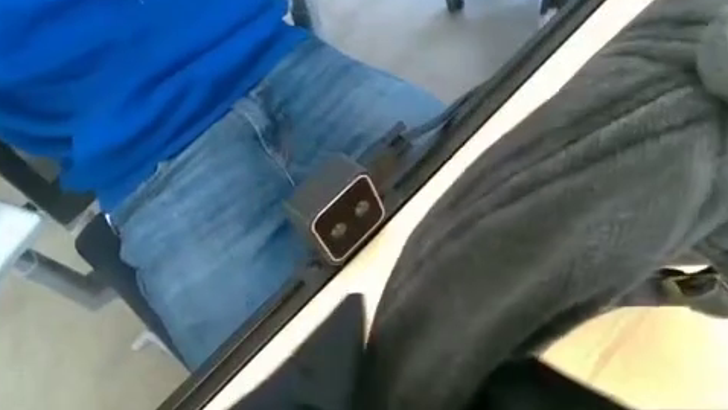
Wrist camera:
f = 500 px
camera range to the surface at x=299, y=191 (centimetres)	26.6
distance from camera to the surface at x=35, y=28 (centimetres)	51.0
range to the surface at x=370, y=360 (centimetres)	8.3
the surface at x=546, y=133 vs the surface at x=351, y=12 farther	surface at x=351, y=12
